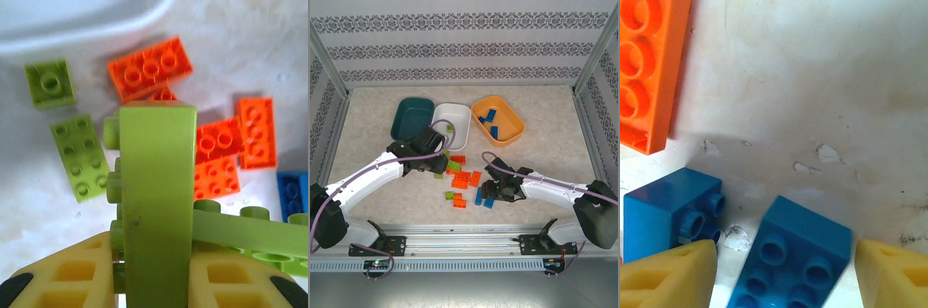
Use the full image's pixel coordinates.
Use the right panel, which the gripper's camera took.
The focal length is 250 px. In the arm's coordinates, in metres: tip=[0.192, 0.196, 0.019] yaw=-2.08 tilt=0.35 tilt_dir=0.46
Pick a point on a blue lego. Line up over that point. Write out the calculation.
Blue lego: at (793, 256)
Where the gripper would land: (786, 252)
Gap right in the image ≈ 0.006 m
Gap up in the image ≈ 0.004 m
Image right, in the arm's axes = (cos(yaw), sin(yaw)) = (cos(-2.08), sin(-2.08)) = (-0.487, -0.873)
Image up, in the arm's axes = (-sin(yaw), cos(yaw)) = (0.873, -0.487)
Move = gap right × image right + gap up × image up = 0.006 × (-0.487, -0.873) + 0.004 × (0.873, -0.487) = (0.001, -0.007) m
Target = tip + move = (0.192, 0.196) + (0.001, -0.007) = (0.193, 0.189) m
Length of the move = √(0.001² + (-0.007)²) = 0.007 m
Already lined up (within 0.02 m)? 0.007 < 0.02, so yes
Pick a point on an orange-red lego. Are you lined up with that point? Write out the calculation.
Orange-red lego: at (633, 71)
Where the gripper would land: (786, 252)
Gap right in the image ≈ -0.059 m
Gap up in the image ≈ 0.065 m
Image right, in the arm's axes = (cos(yaw), sin(yaw)) = (cos(-2.08), sin(-2.08)) = (-0.487, -0.873)
Image up, in the arm's axes = (-sin(yaw), cos(yaw)) = (0.873, -0.487)
Move = gap right × image right + gap up × image up = -0.059 × (-0.487, -0.873) + 0.065 × (0.873, -0.487) = (0.085, 0.020) m
Target = tip + move = (0.192, 0.196) + (0.085, 0.020) = (0.277, 0.216) m
Length of the move = √(0.085² + 0.020²) = 0.087 m
Lined up (within 0.02 m)? 0.087 ≥ 0.02, so no
